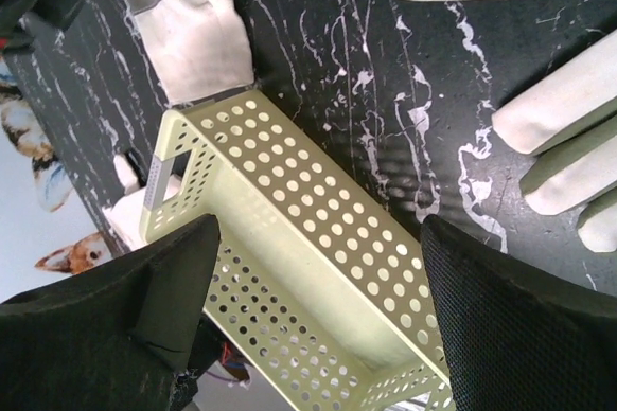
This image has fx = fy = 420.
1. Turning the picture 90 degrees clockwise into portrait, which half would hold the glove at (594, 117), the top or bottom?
bottom
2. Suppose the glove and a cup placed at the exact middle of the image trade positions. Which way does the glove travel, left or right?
left
